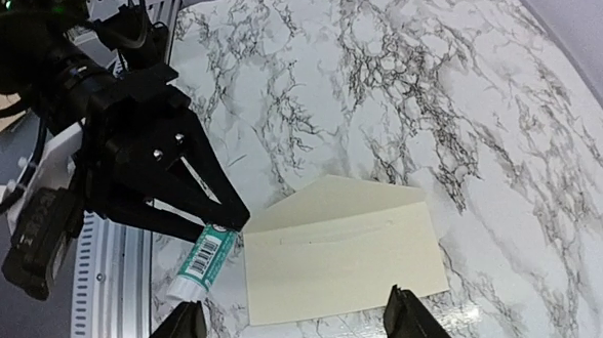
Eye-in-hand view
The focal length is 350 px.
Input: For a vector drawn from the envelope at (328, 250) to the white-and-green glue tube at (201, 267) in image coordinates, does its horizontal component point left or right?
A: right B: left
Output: B
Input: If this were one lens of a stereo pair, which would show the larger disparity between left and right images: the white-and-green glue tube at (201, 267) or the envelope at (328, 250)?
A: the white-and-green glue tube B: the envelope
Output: A
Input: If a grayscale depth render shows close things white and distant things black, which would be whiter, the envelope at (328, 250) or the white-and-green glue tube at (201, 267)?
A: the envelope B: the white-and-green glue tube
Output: B
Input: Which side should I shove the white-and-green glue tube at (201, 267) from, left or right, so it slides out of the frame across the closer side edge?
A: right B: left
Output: A
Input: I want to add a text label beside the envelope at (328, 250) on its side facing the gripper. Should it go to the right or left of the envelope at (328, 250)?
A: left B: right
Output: A
